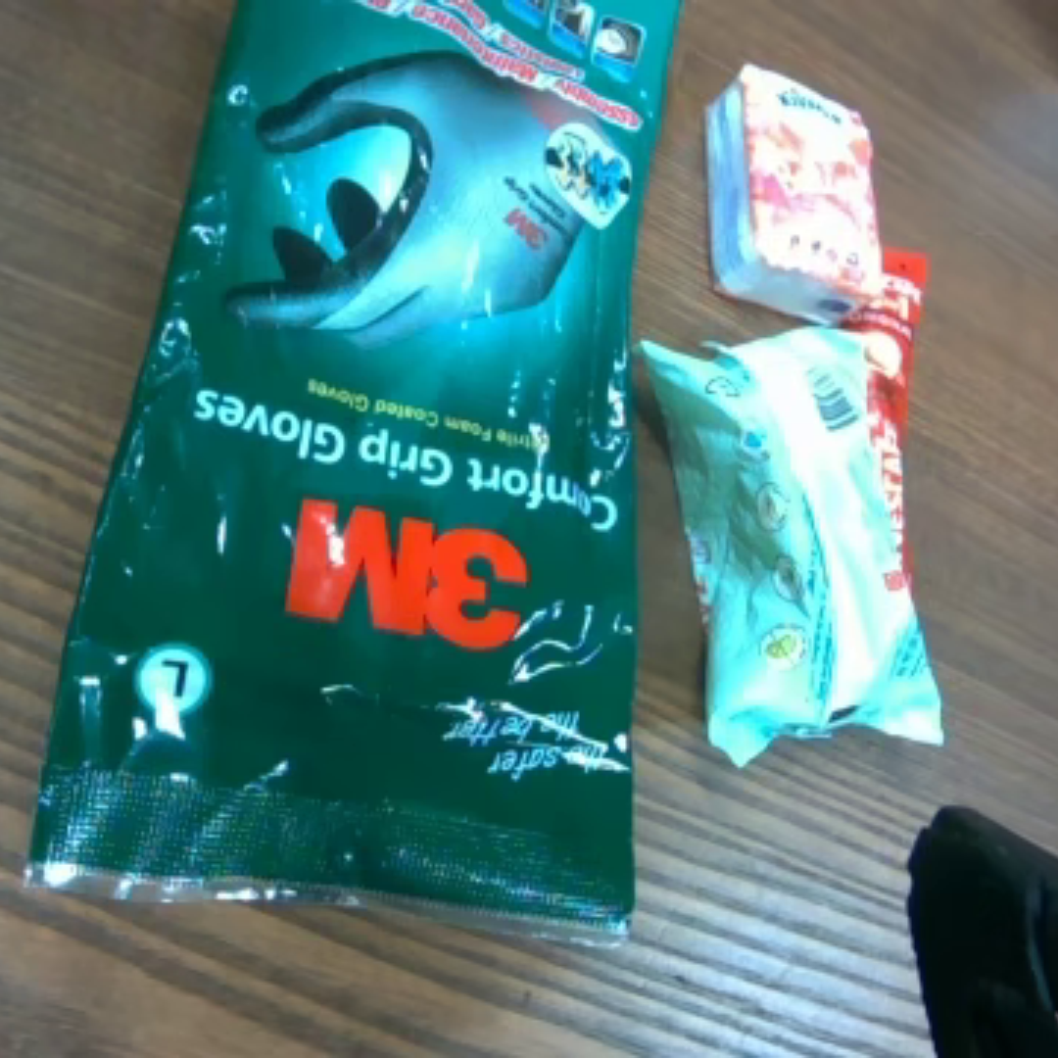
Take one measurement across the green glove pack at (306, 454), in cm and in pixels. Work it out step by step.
Physical size ≈ 13.3 cm
Edges: (120, 446), (634, 470)
Size in the image = √((634 − 120)² + (470 − 446)²) = 515 px
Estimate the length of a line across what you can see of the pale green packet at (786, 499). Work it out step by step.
Physical size ≈ 11.1 cm
Edges: (759, 343), (827, 734)
Size in the image = √((827 − 759)² + (734 − 343)²) = 397 px
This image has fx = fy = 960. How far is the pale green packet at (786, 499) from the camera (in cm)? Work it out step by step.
Depth = focal length × physical size / size in the image = 960 × 11.1 / 397 = 26.8 cm
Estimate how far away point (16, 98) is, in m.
0.238
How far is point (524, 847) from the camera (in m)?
0.224
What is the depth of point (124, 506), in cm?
21.3
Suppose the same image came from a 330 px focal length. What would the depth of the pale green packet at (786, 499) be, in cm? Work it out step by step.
Depth = focal length × physical size / size in the image = 330 × 11.1 / 397 = 9.2 cm
